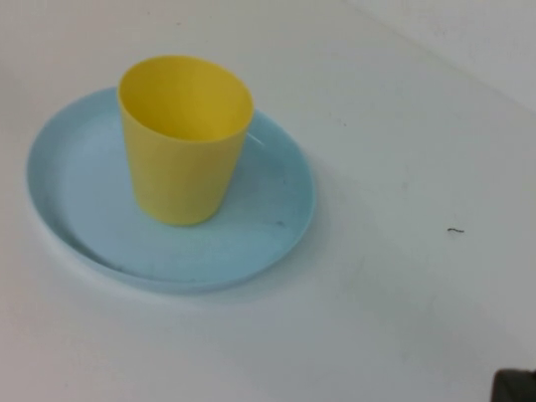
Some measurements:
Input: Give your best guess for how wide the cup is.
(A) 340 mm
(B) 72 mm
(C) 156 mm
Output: B
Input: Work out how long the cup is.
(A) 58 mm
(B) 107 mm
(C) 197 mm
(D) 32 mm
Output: B
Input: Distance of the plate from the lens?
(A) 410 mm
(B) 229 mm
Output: A
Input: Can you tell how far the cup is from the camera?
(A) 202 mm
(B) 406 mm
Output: B
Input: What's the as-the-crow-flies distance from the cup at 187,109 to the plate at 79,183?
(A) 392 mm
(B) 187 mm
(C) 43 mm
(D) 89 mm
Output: D
